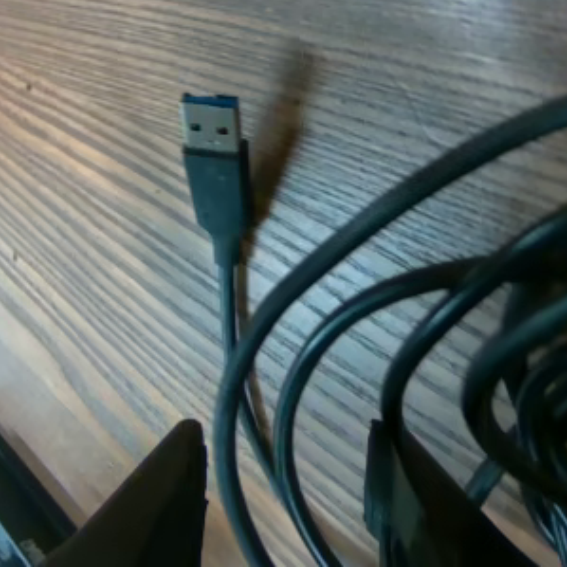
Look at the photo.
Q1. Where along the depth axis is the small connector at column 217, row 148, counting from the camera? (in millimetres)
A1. It's about 132 millimetres away.

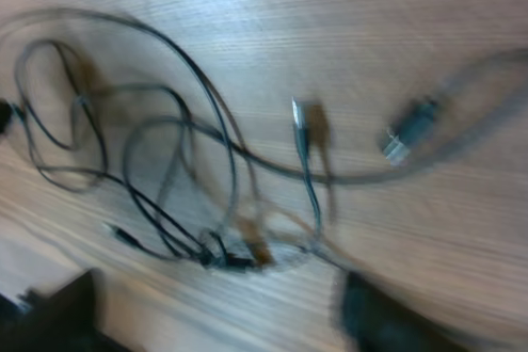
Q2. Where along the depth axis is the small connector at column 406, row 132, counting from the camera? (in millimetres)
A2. It's about 170 millimetres away.

